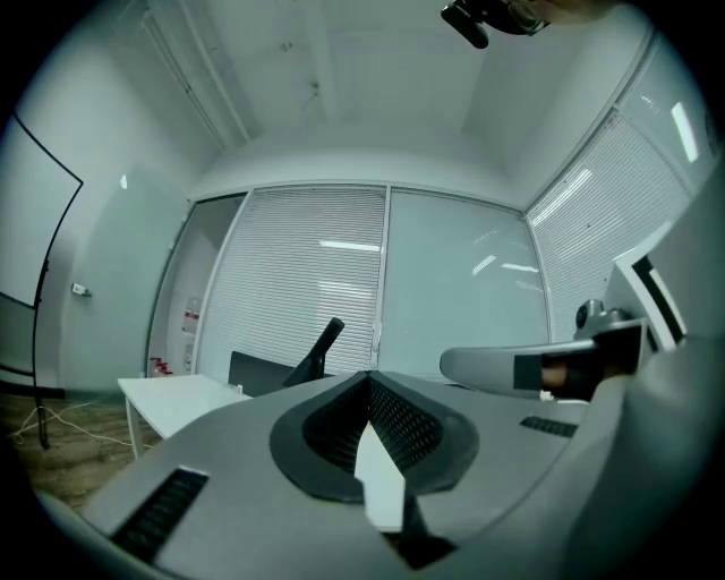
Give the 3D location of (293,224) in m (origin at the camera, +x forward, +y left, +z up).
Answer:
(1.151, 0.510, 0.470)

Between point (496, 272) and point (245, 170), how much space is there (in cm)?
243.7

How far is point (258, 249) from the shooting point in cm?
109.9

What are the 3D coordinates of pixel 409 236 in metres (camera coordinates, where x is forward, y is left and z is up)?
(1.096, -0.304, 0.356)

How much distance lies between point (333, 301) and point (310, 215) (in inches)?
26.64

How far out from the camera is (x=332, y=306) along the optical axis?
0.98 meters

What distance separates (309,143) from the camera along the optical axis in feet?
4.65

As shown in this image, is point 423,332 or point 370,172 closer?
point 423,332

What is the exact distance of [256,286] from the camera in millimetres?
1021

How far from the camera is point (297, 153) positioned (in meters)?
1.37

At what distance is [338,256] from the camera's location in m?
1.07

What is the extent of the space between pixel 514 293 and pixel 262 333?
1.67 meters

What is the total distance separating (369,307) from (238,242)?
111.1cm

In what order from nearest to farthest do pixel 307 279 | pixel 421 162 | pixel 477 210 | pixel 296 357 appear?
pixel 296 357, pixel 307 279, pixel 477 210, pixel 421 162

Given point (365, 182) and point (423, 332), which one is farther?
point (365, 182)

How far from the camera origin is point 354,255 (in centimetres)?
107.0

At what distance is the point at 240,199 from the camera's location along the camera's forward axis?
1326 mm
